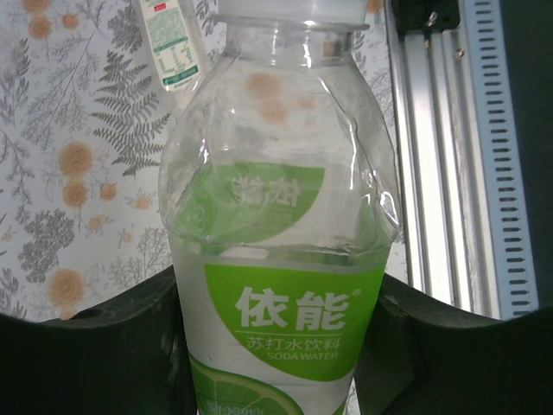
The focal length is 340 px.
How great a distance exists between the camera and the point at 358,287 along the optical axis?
0.078 metres

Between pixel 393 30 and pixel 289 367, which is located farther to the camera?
pixel 393 30

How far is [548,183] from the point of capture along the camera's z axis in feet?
1.207

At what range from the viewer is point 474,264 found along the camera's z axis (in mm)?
362

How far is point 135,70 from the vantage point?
40.2 cm

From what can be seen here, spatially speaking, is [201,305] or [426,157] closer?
[201,305]

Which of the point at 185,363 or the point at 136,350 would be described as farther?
the point at 185,363

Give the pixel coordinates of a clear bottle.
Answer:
(276, 260)

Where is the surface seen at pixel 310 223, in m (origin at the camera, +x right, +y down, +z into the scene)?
(0.008, 0.003, 0.075)

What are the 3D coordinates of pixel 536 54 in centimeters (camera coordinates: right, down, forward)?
(30.1, -17.7, 38.4)

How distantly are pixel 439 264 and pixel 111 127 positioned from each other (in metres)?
0.403

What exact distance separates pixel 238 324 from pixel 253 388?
0.076 feet

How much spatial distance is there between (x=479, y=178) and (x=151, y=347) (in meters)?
0.397

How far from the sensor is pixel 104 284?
0.375 metres

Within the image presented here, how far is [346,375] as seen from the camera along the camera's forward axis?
96 mm

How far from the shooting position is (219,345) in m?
0.085

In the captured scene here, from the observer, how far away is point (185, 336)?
9.9 centimetres

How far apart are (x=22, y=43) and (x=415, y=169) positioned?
49.4 cm
